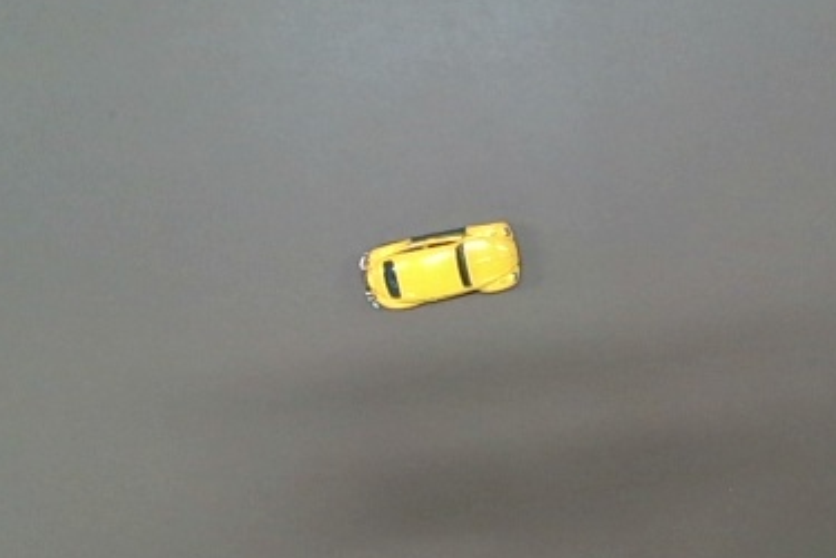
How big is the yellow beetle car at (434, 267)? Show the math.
True size ≈ 10.8 cm
Opposite edges: (364, 280), (518, 252)
Apparent size = √((518 - 364)² + (280 - 252)²) = 157 px
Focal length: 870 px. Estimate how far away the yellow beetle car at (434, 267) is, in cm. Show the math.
Distance from the camera = focal length · true size / apparent size = 870 · 10.8 / 157 = 59.8 cm
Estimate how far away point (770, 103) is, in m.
0.593
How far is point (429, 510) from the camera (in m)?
0.660
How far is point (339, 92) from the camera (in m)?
0.587
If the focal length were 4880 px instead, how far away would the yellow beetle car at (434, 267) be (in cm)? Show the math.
Distance from the camera = focal length · true size / apparent size = 4880 · 10.8 / 157 = 335.7 cm
